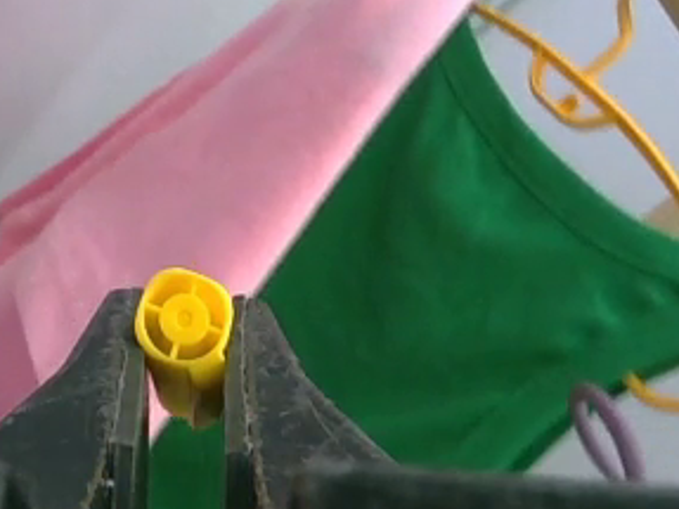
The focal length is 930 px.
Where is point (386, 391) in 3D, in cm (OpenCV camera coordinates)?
(2.4, 7.4, 51.7)

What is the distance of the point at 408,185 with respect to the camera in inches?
20.88

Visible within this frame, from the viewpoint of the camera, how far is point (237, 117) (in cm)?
27.8

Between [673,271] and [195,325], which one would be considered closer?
[195,325]

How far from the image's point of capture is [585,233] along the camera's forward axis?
496mm

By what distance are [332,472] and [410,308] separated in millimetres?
484

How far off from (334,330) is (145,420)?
1.445ft

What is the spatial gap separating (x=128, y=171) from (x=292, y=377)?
190mm

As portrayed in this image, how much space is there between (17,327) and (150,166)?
0.064 metres

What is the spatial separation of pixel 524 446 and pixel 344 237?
0.146 meters

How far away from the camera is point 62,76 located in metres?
0.736

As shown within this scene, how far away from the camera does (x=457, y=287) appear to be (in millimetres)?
513

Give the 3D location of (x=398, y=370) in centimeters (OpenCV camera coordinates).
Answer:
(3.0, 6.2, 51.5)

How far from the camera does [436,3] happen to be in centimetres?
28.1

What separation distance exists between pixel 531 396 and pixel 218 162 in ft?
0.868

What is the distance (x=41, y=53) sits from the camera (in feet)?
2.318

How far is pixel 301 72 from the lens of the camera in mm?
276

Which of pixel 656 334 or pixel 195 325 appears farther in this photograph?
pixel 656 334

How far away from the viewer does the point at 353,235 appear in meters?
0.535

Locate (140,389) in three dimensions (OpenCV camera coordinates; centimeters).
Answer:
(-2.3, 1.5, 10.4)
